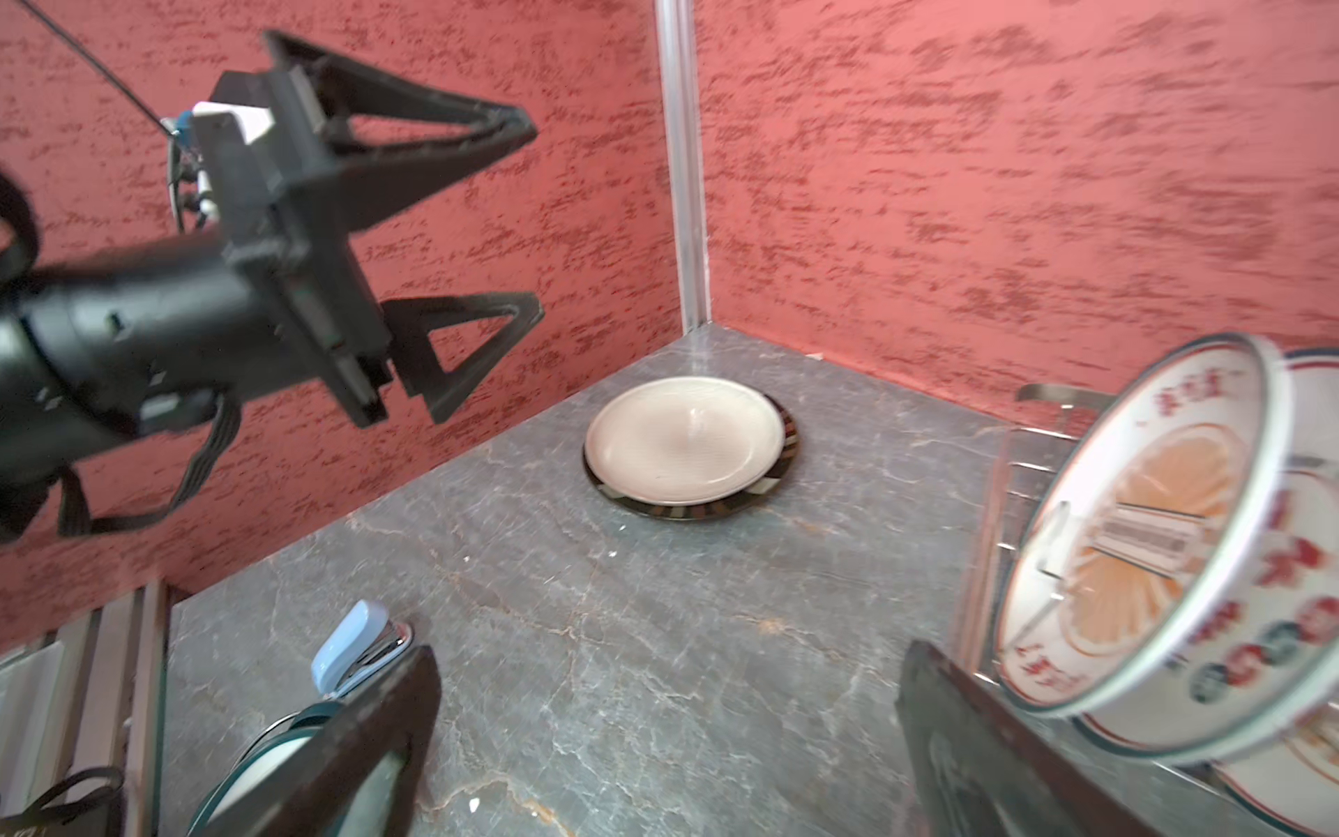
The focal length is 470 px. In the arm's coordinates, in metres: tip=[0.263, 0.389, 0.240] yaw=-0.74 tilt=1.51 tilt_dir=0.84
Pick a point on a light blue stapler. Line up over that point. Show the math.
Light blue stapler: pixel (353, 646)
Going straight down, the gripper lands: below the picture
Offset right in the picture ≈ -0.241 m
Offset up in the picture ≈ 0.153 m
Picture right, in the arm's axes = (cos(yaw), sin(yaw)) = (cos(-0.74), sin(-0.74)) = (0.738, -0.674)
Picture up, in the arm's axes = (-sin(yaw), cos(yaw)) = (0.674, 0.738)
Move = offset right * picture right + offset up * picture up = -0.241 * (0.738, -0.674) + 0.153 * (0.674, 0.738) = (-0.075, 0.275) m
Target = tip + move = (0.263, 0.389) + (-0.075, 0.275) = (0.188, 0.664) m
Length of the move = sqrt((-0.075)^2 + 0.275^2) = 0.285 m
Already lined up (within 0.02 m)? 0.285 >= 0.02, so no
